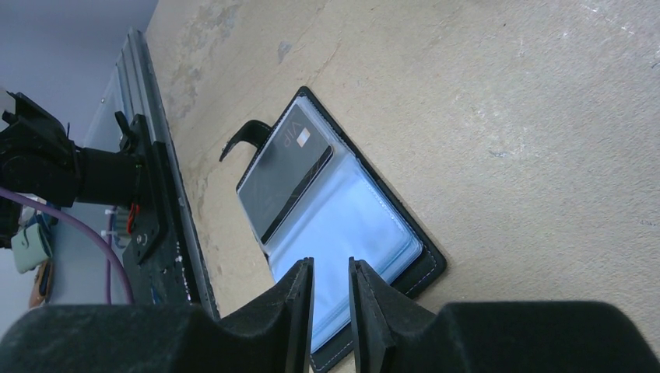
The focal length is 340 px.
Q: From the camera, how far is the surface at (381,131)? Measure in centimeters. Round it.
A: That's 19 cm.
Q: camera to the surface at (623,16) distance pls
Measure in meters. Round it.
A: I'd say 0.13 m.
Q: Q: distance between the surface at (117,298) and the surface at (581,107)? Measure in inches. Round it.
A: About 20 in apart.
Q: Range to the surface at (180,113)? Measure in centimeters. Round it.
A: 38 cm.
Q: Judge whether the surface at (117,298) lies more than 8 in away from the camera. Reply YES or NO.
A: YES
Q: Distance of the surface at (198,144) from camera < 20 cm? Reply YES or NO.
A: NO
